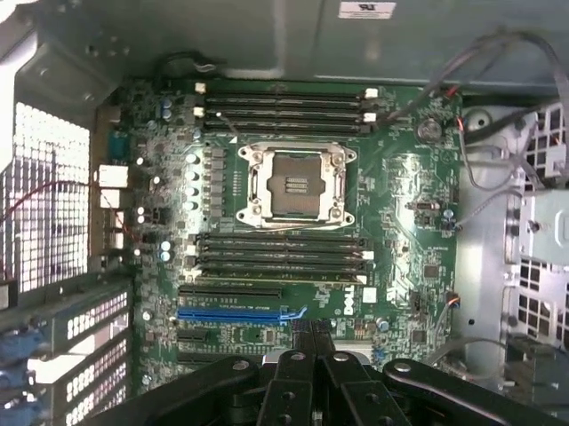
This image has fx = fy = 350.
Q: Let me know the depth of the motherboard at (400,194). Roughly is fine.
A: 31 centimeters
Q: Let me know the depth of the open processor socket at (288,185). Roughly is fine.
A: 31 centimeters
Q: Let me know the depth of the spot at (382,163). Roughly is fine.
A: 31 centimeters
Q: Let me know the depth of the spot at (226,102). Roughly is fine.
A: 31 centimeters
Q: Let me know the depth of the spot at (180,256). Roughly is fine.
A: 31 centimeters
